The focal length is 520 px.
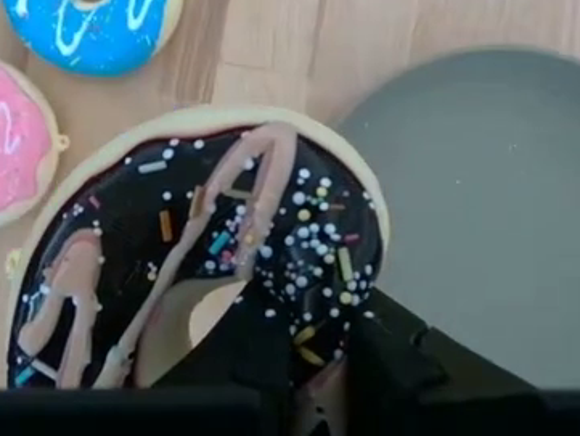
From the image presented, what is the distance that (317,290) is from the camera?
8.4 cm

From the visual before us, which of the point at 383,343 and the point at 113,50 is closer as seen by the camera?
the point at 383,343

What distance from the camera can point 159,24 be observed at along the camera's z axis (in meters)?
0.23

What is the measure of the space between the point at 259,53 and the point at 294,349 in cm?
20.0

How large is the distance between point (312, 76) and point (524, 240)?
0.13 metres

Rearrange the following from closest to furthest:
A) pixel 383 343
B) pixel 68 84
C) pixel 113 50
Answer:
pixel 383 343
pixel 113 50
pixel 68 84

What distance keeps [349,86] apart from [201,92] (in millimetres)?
74

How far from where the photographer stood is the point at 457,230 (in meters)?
0.27

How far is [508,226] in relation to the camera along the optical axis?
26.7 cm

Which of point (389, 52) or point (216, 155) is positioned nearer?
point (216, 155)

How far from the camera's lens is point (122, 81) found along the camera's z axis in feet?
0.82

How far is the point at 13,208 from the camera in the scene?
0.740ft

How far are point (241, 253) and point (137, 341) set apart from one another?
0.080 ft

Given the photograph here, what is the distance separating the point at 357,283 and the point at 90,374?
0.156ft

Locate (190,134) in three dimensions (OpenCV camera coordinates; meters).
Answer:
(-0.017, -0.014, 0.088)

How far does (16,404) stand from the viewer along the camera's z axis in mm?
34

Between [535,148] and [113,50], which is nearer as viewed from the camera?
[113,50]

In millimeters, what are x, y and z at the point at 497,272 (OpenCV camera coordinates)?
(103, 27, 268)

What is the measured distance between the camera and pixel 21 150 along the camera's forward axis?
0.22 m

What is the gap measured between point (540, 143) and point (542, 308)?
0.266 feet

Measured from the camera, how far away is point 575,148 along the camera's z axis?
267mm

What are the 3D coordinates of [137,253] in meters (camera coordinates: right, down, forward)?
(-0.026, 0.006, 0.087)

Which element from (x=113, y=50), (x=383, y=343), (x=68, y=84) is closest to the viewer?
(x=383, y=343)
